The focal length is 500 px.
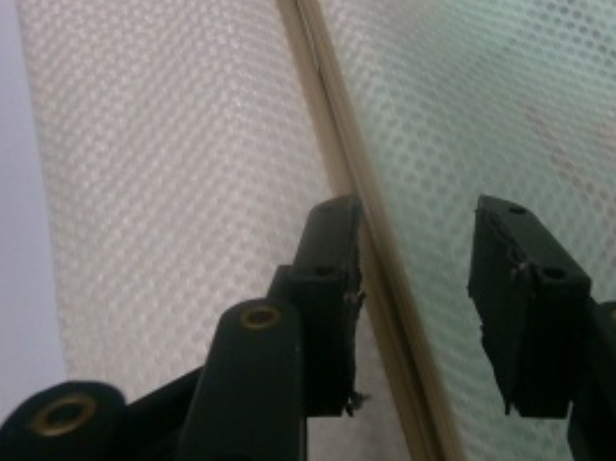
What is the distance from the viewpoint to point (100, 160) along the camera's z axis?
154 mm

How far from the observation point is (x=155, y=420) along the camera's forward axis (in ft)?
0.217

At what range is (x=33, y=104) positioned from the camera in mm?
162

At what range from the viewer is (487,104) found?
0.151 m

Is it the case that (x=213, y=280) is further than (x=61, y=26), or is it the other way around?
(x=61, y=26)

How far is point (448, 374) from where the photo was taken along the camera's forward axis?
0.391ft

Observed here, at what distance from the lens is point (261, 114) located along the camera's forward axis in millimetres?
152

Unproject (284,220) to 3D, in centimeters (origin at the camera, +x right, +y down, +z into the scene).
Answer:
(-0.6, -0.3, 14.3)

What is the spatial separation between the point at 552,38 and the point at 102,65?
0.143 metres

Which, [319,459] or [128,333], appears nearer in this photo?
[319,459]

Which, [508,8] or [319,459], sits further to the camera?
[508,8]

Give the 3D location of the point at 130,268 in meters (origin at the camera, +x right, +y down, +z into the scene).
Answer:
(-0.048, 0.010, 0.145)

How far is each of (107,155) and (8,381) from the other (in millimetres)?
66

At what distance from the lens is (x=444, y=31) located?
0.526ft

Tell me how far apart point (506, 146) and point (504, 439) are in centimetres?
8.3

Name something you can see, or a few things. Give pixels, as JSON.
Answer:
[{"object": "zipper band", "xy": [324, 79]}]

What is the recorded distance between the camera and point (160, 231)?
14.7 centimetres

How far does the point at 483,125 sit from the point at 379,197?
0.134 ft
